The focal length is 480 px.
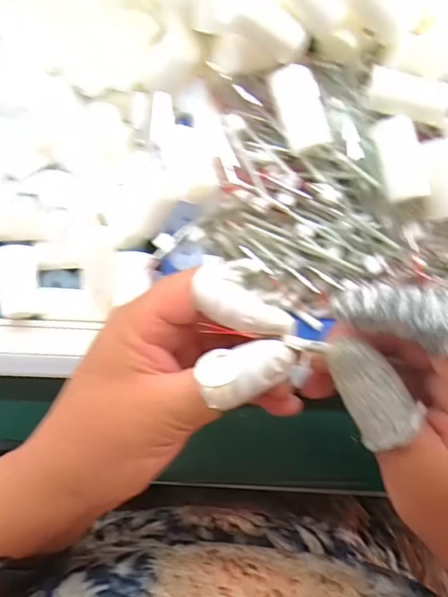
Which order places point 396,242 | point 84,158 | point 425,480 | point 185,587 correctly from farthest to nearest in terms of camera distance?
1. point 84,158
2. point 396,242
3. point 185,587
4. point 425,480

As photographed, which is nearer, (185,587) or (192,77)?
(185,587)

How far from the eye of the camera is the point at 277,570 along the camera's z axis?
0.24 metres

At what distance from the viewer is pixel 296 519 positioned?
1.065ft

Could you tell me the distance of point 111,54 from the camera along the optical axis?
0.27 metres

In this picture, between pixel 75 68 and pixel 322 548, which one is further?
pixel 322 548

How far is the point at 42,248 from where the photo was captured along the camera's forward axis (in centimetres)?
29.2

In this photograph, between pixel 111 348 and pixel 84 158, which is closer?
pixel 111 348

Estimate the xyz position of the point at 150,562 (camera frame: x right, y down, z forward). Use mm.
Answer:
(-36, 128, 233)

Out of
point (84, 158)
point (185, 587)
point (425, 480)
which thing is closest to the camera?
point (425, 480)

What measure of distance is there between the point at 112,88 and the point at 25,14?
0.06 m

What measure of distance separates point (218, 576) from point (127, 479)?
0.07 metres

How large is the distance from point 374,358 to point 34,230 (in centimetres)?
21.0

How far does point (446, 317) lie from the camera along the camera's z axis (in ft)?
0.61

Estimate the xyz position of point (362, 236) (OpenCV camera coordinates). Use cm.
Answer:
(7.8, -3.5, 27.1)

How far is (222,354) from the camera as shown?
0.21m

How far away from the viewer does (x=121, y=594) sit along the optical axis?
8.38 inches

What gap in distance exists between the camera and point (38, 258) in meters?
0.29

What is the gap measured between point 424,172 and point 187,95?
139 mm

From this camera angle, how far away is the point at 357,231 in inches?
10.66

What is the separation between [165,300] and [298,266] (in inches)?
3.90

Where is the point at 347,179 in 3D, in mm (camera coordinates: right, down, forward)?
(70, -67, 270)

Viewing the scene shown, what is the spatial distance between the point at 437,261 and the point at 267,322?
143 mm
